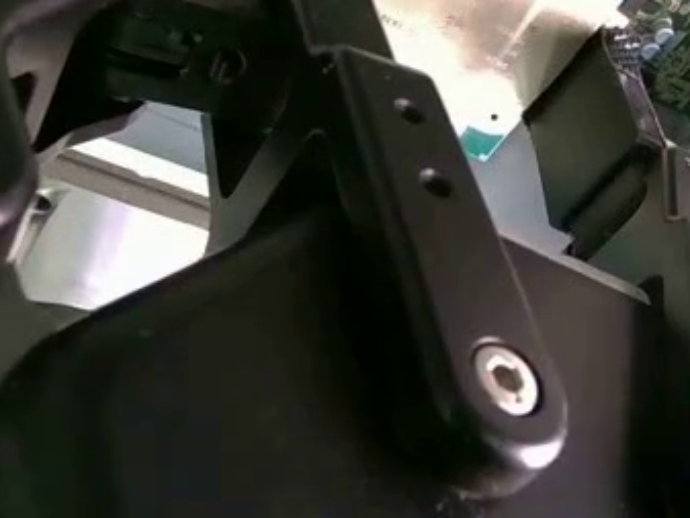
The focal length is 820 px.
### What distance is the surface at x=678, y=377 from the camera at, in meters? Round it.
0.09 m or so.

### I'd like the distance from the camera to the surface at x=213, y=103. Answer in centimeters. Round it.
Maybe 12 cm.

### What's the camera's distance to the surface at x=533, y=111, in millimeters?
I'd say 161 mm.

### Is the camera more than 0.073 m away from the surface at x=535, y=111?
Yes.

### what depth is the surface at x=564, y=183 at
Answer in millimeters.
Around 147 mm.

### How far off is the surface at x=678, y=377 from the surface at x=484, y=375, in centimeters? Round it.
3 cm or so.

